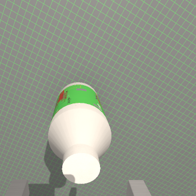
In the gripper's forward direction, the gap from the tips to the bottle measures 2.0 inches.
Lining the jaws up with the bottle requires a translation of 0.1 inches right and 0.5 inches up.
